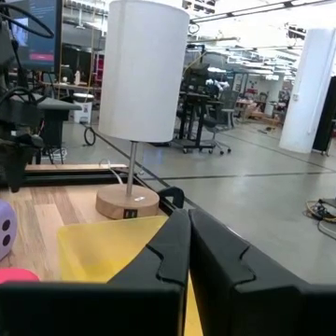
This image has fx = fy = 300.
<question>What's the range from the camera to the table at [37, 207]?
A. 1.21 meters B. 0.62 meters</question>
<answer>B</answer>
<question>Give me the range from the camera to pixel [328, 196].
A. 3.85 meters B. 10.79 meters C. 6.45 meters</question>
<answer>A</answer>
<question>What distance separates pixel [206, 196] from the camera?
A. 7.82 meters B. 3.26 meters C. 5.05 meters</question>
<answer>B</answer>
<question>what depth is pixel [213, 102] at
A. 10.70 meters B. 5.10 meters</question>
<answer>B</answer>
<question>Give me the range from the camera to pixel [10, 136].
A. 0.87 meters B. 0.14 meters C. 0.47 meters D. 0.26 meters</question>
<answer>C</answer>
